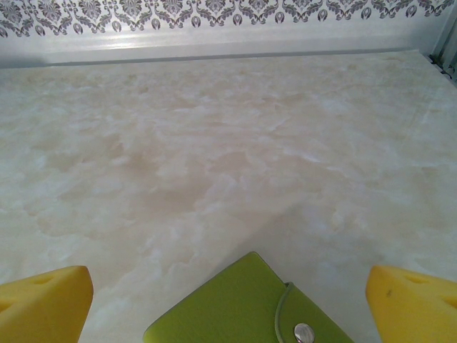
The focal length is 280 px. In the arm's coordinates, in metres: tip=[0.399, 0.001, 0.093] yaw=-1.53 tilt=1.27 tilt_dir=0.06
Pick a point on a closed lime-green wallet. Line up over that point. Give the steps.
Closed lime-green wallet: pixel (250, 307)
Spot straight below the gripper: (239, 338)
Offset right in the picture ~ 0.007 m
Offset up in the picture ~ 0.015 m
Picture right, in the arm's axes = (cos(yaw), sin(yaw)) = (cos(-1.53), sin(-1.53)) = (0.041, -0.999)
Picture up, in the arm's axes = (-sin(yaw), cos(yaw)) = (0.999, 0.041)
Move = offset right * picture right + offset up * picture up = 0.007 * (0.041, -0.999) + 0.015 * (0.999, 0.041) = (0.015, -0.006) m
New position = tip + move = (0.399, 0.001) + (0.015, -0.006) = (0.414, -0.005) m
Distance to move = sqrt(0.015**2 + (-0.006)**2) = 0.016 m
Lined up before the move (within 0.02 m)? 0.016 < 0.02, so yes
